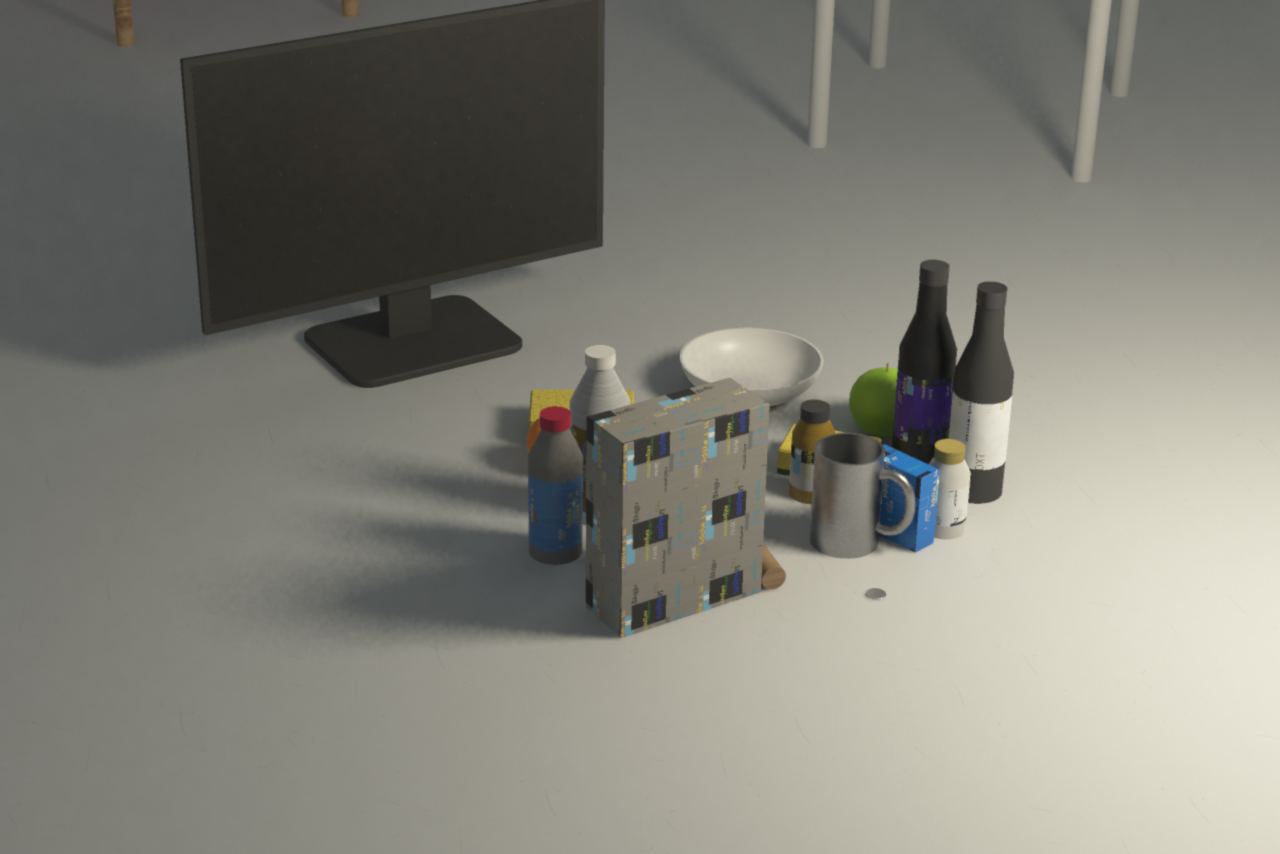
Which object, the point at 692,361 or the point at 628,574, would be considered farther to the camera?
the point at 692,361

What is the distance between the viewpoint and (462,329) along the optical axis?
106.05 inches

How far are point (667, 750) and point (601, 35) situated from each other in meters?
0.996

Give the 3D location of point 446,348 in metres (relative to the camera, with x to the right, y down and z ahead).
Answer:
(-0.224, -0.091, 2.647)

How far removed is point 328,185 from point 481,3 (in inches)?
55.79

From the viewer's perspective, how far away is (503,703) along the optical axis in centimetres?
202.6

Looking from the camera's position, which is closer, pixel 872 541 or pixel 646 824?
pixel 646 824

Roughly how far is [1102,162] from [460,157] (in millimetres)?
1074

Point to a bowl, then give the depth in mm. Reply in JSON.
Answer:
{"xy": [754, 361], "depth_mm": 2625}

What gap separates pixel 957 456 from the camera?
2.260 m

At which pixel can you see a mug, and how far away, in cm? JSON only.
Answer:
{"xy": [852, 496], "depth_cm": 222.5}

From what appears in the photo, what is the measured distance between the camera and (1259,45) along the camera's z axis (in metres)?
3.730

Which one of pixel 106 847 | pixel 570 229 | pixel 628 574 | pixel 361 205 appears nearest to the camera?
pixel 106 847

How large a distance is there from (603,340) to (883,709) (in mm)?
800

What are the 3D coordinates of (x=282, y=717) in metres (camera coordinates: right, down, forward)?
(-0.313, 0.255, 2.002)

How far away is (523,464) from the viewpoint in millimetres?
2421

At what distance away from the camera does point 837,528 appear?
2.244m

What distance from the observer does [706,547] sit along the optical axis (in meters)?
2.135

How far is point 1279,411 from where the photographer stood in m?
2.557
